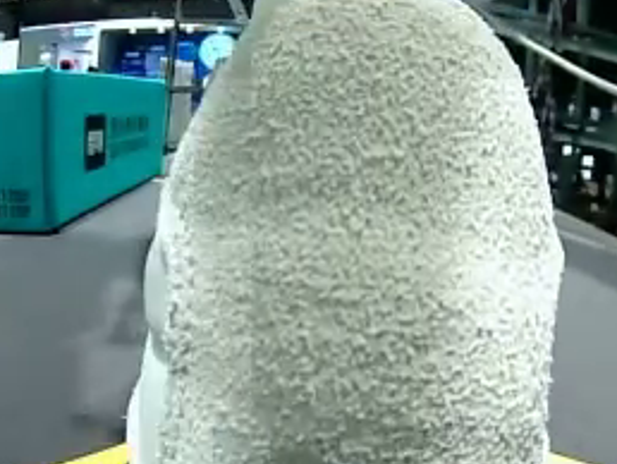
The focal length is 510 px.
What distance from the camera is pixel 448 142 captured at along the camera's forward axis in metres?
0.068

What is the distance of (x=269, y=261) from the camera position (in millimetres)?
67

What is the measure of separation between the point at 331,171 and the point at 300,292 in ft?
0.055

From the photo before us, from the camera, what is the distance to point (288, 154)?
0.225ft

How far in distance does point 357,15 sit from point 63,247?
0.362 m

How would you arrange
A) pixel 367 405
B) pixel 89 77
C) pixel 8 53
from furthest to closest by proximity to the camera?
pixel 8 53, pixel 89 77, pixel 367 405

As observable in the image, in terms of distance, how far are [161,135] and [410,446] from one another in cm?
70.8

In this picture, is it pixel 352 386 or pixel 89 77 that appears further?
pixel 89 77

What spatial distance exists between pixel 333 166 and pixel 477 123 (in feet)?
0.072

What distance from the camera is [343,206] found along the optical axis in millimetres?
67

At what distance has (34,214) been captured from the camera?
0.392 metres

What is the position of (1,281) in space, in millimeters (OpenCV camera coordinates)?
(-204, 28, 289)

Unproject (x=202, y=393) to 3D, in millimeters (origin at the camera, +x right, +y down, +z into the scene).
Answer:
(-15, 22, 66)

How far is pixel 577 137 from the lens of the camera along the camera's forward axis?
2421 millimetres

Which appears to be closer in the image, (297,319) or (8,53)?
(297,319)

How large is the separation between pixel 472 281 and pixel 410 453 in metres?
0.024

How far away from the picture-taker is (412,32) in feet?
0.227

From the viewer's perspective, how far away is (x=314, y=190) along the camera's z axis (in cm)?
6.7

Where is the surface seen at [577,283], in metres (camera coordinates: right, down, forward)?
(0.213, 0.039, 0.361)

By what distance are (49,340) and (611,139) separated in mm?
2917

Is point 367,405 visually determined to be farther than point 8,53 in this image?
No

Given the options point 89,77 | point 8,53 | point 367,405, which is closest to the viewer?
point 367,405

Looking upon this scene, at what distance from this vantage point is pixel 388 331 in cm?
6.2
